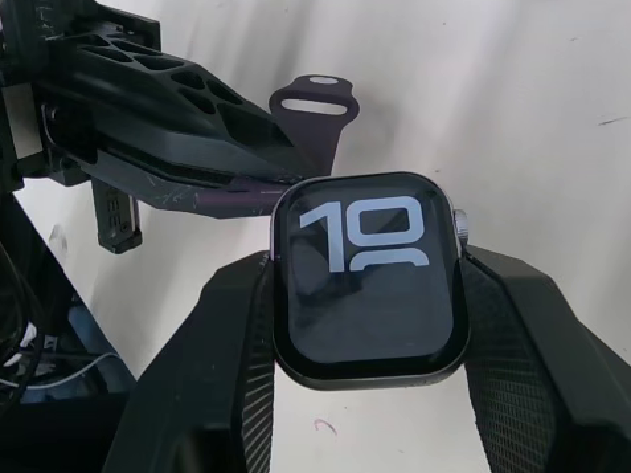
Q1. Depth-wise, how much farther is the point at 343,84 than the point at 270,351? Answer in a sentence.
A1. From the viewpoint, the point at 343,84 is farther than the point at 270,351 by approximately 0.061 meters.

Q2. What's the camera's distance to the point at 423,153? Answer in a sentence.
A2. The point at 423,153 is at a depth of 0.185 meters.

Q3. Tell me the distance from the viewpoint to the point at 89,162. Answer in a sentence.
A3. The point at 89,162 appears at a camera distance of 0.116 meters.

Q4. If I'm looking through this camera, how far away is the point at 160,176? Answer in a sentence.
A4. The range from the camera to the point at 160,176 is 0.106 meters.

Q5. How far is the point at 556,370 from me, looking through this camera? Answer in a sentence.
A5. The image puts the point at 556,370 at a depth of 0.063 meters.

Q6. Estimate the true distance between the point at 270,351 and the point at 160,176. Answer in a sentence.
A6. A string stretched from the point at 270,351 to the point at 160,176 would measure 0.044 meters.

